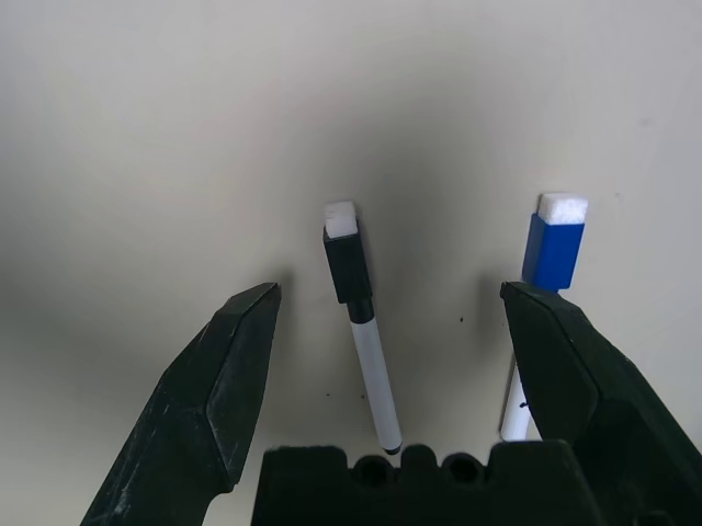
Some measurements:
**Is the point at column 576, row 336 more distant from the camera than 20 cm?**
no

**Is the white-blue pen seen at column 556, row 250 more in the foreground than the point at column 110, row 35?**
no

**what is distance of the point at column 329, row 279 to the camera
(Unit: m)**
roughly 0.144 m

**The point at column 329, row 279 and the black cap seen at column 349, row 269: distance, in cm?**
roughly 1.4 cm

